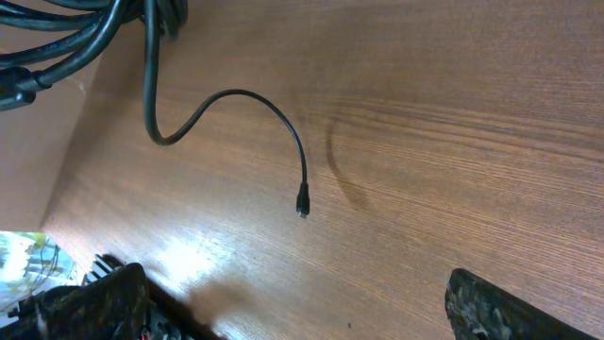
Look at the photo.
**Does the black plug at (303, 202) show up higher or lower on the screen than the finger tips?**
Higher.

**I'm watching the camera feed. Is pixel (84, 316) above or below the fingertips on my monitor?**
Below.

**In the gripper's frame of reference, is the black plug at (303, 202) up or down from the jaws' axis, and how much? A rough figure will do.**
Down: 13cm.

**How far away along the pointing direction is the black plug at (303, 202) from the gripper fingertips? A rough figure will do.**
26cm.

